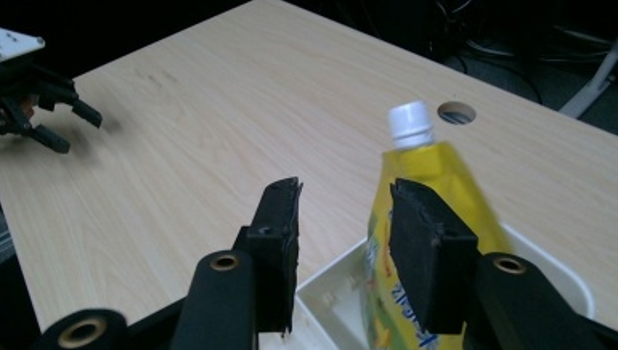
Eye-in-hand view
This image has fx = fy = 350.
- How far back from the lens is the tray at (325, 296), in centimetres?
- 29.8 centimetres
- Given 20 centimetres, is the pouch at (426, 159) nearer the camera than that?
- yes
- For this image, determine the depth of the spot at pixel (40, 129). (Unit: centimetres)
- 42.8 centimetres
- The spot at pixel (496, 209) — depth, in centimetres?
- 36.0 centimetres
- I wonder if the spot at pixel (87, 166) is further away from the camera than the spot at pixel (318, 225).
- yes
